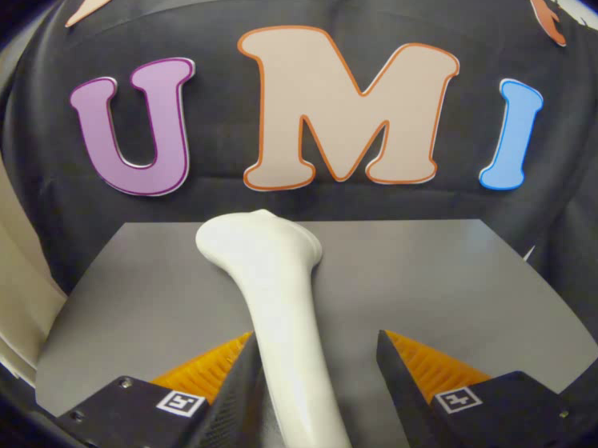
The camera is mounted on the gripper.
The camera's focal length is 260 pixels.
Give me the depth of point (390, 304).
Answer: 8.1 in.
Give me the depth of the grey tabletop at (463, 278).
Answer: 9.2 in.
Give me the depth of point (357, 186).
Answer: 18.3 in.
Give me the depth of point (374, 341).
Answer: 6.8 in.
Give me the depth of point (384, 225).
Answer: 13.0 in.
Give me the depth of point (372, 78).
Answer: 13.4 in.
